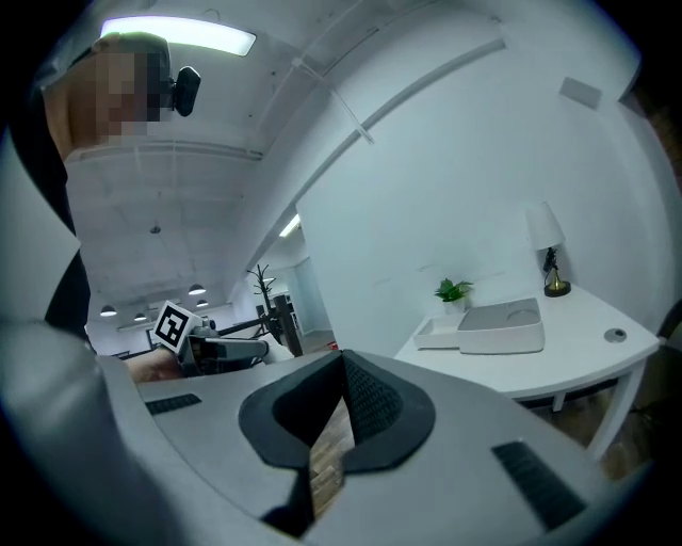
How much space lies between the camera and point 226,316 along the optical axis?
5332 millimetres

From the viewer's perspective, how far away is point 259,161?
2089 millimetres

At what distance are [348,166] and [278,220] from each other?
114.3cm

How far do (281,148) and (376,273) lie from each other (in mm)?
1895

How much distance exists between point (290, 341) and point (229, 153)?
116.18 inches

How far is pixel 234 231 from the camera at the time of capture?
3437 mm

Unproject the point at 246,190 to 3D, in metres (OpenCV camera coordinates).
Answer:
(-1.816, -1.522, 2.575)

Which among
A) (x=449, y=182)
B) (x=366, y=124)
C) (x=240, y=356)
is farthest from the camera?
(x=366, y=124)

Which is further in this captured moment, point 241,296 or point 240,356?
point 241,296

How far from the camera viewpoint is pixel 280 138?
5.322 feet

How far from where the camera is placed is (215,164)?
1891 millimetres

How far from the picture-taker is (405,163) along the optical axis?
83.0cm

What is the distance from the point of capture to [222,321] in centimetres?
520.1

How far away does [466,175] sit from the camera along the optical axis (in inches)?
24.74

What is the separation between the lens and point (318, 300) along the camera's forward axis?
4.475 meters

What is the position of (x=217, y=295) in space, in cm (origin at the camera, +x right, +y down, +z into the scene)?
(-487.6, 96.6, 529.9)

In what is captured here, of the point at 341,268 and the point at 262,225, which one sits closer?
the point at 341,268

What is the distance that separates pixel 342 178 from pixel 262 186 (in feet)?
5.219

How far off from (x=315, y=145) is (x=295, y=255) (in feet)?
11.882

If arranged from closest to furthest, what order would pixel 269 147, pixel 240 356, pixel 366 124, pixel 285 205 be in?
pixel 240 356
pixel 366 124
pixel 285 205
pixel 269 147

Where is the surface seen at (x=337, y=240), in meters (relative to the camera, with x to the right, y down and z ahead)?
(-0.048, -0.251, 1.299)

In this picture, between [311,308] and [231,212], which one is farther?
[311,308]

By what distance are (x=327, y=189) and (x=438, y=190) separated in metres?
0.890
